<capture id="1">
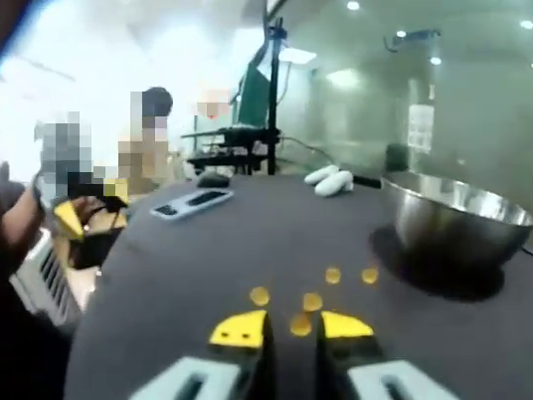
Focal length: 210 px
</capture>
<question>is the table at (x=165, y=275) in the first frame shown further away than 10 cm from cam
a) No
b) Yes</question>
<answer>b) Yes</answer>
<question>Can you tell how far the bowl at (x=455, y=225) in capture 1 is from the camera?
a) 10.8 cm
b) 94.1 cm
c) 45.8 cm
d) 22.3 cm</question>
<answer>a) 10.8 cm</answer>
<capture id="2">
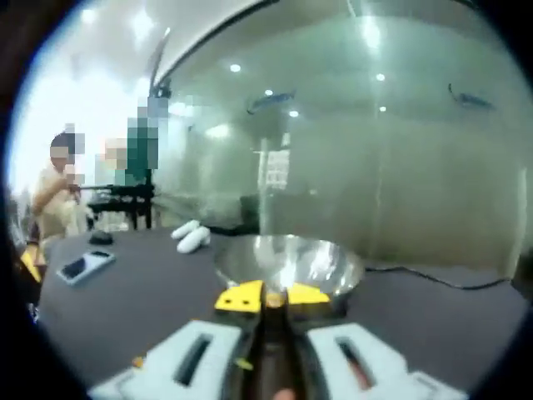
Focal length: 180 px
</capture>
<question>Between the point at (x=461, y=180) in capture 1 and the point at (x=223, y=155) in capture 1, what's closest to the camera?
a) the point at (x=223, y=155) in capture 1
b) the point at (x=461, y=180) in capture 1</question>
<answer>b) the point at (x=461, y=180) in capture 1</answer>
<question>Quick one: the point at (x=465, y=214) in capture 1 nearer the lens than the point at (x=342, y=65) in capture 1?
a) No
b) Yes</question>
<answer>b) Yes</answer>
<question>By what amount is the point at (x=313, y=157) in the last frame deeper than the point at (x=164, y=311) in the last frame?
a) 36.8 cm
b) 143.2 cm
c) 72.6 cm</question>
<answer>a) 36.8 cm</answer>
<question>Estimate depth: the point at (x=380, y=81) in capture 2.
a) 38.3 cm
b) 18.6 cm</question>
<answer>a) 38.3 cm</answer>
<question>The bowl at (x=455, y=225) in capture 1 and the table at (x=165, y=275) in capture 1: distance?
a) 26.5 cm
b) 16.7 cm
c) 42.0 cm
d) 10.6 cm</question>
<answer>a) 26.5 cm</answer>
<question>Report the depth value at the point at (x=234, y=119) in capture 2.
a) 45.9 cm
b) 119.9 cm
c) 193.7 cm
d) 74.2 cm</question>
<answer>d) 74.2 cm</answer>
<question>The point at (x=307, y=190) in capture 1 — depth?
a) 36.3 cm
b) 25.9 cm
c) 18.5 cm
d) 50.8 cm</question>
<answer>d) 50.8 cm</answer>
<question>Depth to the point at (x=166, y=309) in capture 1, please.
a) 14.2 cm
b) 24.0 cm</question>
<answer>a) 14.2 cm</answer>
